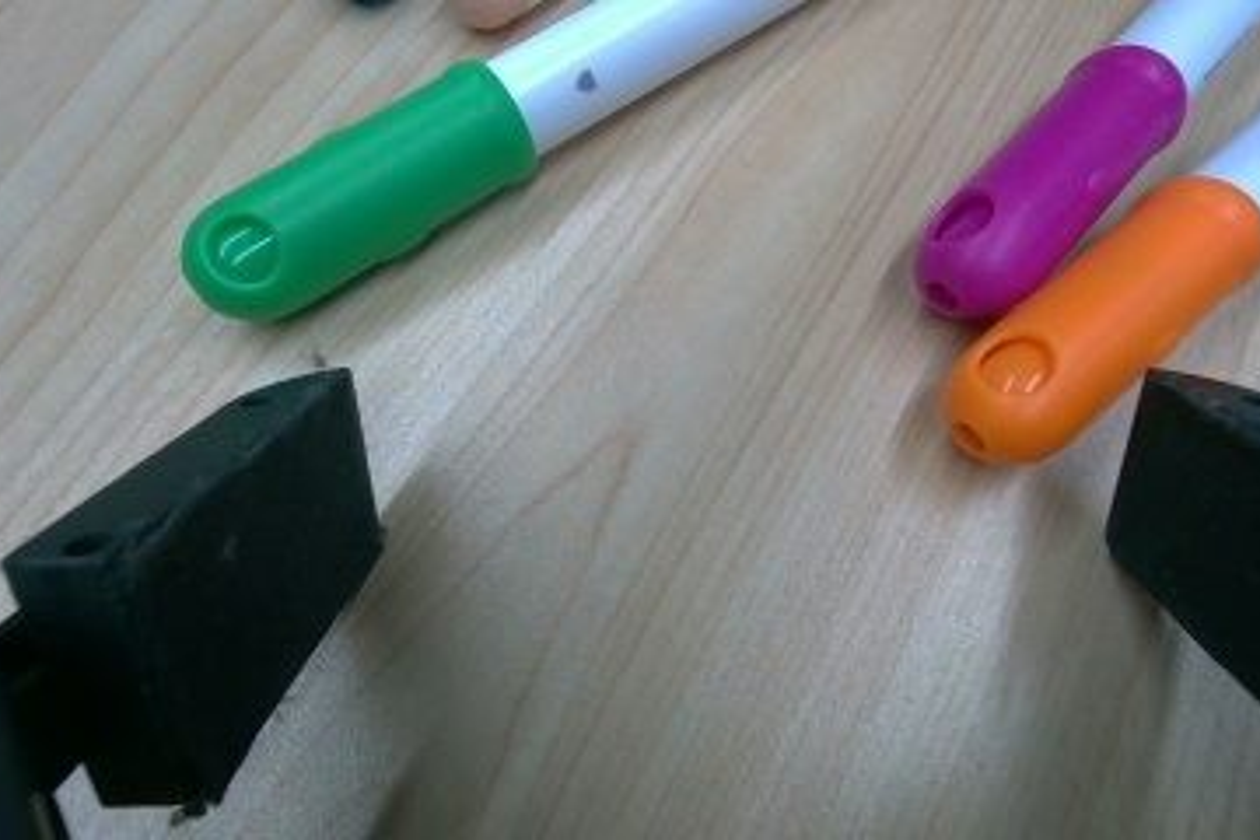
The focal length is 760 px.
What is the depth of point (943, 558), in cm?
9.5
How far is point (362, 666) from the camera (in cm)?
8.9
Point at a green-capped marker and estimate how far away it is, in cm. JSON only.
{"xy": [365, 183], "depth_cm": 9.8}
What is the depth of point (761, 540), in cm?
9.6
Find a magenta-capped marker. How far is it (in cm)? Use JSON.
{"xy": [1044, 180], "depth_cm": 9.7}
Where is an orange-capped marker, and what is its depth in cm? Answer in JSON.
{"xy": [1104, 316], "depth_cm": 8.9}
